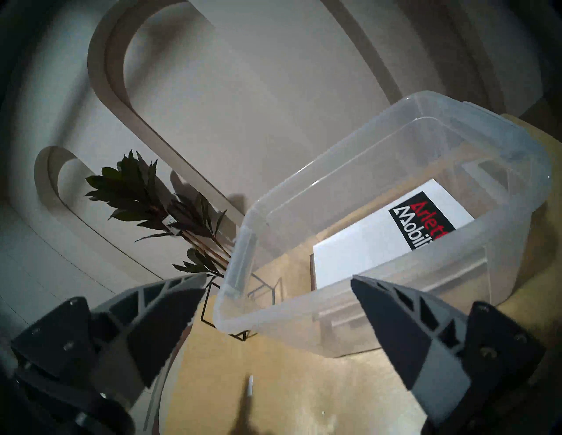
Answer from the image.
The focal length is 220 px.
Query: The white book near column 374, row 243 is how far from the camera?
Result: Roughly 36.5 centimetres.
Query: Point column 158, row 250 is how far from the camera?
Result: Roughly 198.1 centimetres.
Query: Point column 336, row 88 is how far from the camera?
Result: Roughly 112.5 centimetres.
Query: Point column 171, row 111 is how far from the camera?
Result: Roughly 135.4 centimetres.
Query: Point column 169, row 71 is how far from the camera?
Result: Roughly 121.8 centimetres.
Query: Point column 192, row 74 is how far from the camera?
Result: Roughly 123.4 centimetres.
